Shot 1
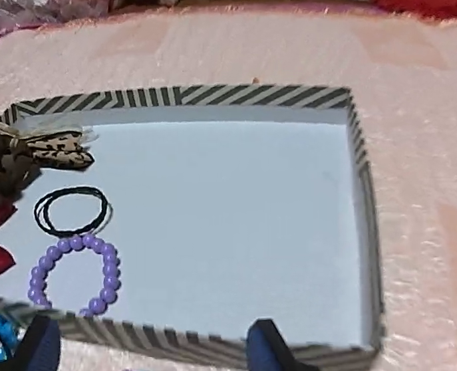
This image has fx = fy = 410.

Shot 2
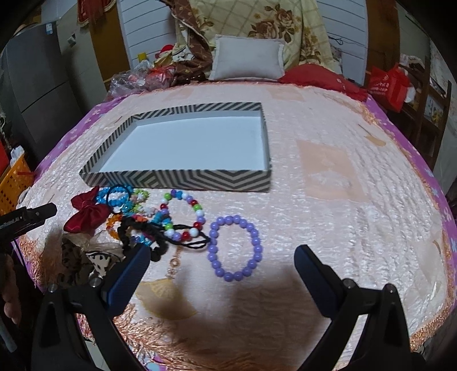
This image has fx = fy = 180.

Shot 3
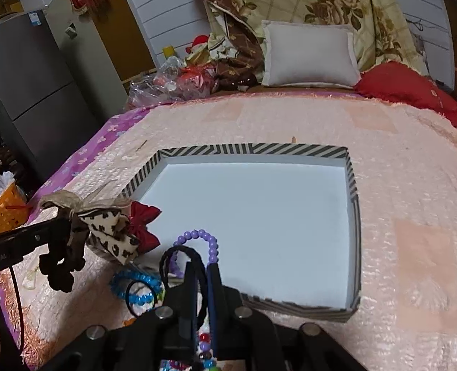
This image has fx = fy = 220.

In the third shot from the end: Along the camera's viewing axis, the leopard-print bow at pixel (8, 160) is 0.317 meters out.
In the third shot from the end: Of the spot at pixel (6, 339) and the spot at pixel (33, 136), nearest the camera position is the spot at pixel (6, 339).
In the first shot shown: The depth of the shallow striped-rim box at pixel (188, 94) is 0.349 meters.
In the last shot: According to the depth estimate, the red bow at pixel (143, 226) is 0.290 meters from the camera.
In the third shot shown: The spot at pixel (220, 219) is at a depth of 0.279 meters.
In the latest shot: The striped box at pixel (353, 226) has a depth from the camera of 0.207 meters.
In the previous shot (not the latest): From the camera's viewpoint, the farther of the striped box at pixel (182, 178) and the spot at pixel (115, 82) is the spot at pixel (115, 82).
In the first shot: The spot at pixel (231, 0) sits 0.849 meters from the camera.
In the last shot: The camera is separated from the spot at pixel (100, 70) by 1.320 meters.
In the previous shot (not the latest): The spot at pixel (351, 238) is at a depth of 0.159 meters.
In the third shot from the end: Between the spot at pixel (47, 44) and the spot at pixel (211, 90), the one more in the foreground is the spot at pixel (211, 90).
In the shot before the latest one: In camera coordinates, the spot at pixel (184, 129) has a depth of 0.351 meters.
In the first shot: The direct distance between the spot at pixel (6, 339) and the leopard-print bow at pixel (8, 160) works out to 0.174 meters.
